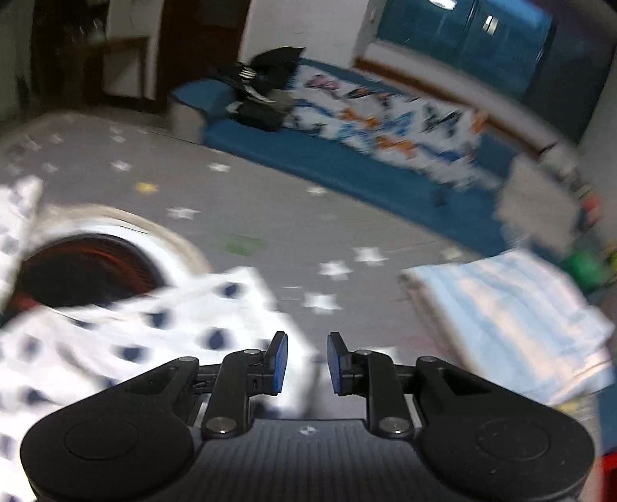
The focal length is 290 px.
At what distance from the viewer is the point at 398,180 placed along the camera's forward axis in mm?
1316

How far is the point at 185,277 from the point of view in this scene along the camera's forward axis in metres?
0.239

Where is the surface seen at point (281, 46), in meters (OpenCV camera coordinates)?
(-0.177, -1.391, 1.653)

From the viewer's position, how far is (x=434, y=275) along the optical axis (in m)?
0.279

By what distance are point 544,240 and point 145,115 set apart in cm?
325.6

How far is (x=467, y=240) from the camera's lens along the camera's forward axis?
1.099 metres

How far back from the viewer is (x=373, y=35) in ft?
5.821

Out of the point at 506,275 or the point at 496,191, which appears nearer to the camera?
the point at 506,275

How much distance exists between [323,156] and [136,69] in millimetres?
2237

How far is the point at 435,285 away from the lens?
27.0 cm

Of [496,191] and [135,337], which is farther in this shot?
[496,191]

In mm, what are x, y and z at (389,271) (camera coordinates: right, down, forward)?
(84, 20, 299)

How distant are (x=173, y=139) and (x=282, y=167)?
0.770 m

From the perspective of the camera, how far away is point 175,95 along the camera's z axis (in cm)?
115.1

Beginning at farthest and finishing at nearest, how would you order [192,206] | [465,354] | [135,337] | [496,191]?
[496,191]
[192,206]
[465,354]
[135,337]

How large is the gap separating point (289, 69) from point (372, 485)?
187.0cm

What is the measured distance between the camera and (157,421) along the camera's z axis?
4.9 centimetres

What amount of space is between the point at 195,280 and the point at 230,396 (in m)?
0.189

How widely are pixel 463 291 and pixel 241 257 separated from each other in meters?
0.219

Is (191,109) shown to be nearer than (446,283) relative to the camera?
No

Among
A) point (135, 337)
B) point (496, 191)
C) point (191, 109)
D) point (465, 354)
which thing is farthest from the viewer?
point (496, 191)

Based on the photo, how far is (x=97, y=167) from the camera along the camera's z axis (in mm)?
335

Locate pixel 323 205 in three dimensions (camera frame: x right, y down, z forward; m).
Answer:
(0.019, -0.057, 0.365)
